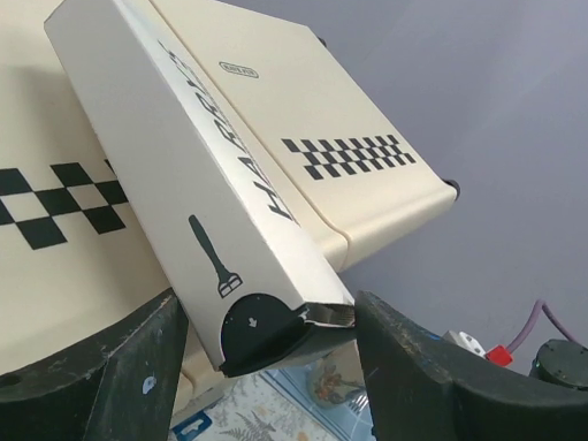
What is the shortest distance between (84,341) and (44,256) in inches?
2.43

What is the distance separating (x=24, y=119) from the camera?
177 millimetres

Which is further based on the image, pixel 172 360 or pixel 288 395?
pixel 288 395

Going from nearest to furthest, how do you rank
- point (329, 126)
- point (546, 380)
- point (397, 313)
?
1. point (397, 313)
2. point (329, 126)
3. point (546, 380)

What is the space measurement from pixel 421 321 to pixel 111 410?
958 millimetres

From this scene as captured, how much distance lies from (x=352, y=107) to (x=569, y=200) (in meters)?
0.546

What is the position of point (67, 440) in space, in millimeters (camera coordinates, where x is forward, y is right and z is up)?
(62, -33, -32)

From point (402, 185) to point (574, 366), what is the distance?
260 mm

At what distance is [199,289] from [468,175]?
2.642 feet

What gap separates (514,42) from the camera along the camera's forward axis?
759 millimetres

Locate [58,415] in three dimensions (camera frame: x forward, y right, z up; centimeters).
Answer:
(5.9, -3.3, -2.7)

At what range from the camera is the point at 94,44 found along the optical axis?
164 millimetres

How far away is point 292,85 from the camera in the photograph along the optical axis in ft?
1.229

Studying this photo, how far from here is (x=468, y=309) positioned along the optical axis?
0.915 metres

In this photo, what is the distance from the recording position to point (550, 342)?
46.3cm

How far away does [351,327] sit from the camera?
133 mm

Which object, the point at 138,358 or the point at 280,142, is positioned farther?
the point at 280,142

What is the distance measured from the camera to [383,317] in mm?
115

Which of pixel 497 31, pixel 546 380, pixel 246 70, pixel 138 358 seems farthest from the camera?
pixel 497 31

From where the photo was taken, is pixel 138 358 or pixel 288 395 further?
pixel 288 395

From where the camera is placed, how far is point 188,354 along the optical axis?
0.527ft

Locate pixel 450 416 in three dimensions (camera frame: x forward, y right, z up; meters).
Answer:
(0.069, 0.024, -0.030)

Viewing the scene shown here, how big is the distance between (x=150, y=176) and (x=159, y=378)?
65mm
